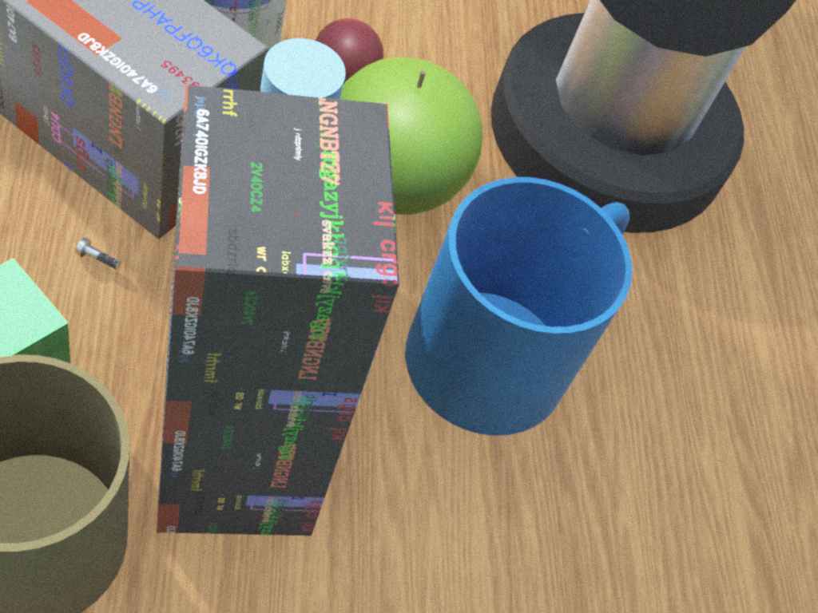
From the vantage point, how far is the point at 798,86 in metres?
0.760

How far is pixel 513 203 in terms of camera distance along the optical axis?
55.4 cm

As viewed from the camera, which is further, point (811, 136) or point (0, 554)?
point (811, 136)

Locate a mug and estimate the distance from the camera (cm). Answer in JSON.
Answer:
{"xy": [530, 278], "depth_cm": 59.9}

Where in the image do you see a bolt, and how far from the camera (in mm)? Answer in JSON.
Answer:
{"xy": [96, 253], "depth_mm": 579}

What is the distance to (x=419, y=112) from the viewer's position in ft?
1.909

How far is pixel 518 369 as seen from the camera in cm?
52.4

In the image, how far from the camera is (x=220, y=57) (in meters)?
0.554

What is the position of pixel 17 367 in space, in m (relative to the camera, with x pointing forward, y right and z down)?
(0.457, -0.150, 0.023)

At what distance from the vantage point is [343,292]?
36.7 cm

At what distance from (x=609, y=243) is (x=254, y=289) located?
228 mm

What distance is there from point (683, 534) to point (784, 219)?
0.725ft

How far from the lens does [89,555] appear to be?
17.66 inches

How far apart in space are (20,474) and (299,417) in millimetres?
154

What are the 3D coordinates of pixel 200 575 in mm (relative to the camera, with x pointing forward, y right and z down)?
(511, -89, 115)

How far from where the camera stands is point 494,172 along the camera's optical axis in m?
0.669

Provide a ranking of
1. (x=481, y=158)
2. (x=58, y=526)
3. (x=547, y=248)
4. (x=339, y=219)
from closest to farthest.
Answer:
(x=339, y=219), (x=58, y=526), (x=547, y=248), (x=481, y=158)

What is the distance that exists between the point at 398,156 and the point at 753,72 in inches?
11.62

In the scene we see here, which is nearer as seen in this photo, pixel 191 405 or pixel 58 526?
pixel 191 405
